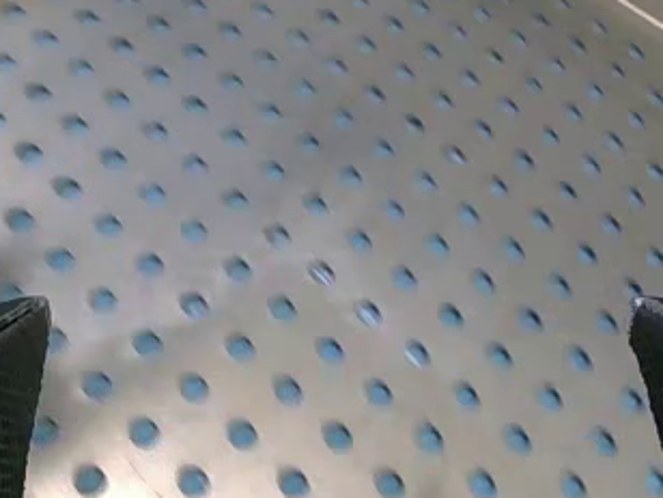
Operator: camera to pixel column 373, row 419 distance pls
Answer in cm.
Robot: 19.8 cm
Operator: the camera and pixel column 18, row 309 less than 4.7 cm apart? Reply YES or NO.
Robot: NO
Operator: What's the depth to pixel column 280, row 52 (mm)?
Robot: 255 mm
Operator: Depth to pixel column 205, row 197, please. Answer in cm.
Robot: 21.9 cm
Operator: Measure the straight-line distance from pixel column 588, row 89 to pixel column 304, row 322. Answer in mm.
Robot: 136 mm
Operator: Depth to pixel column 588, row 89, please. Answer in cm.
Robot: 28.2 cm
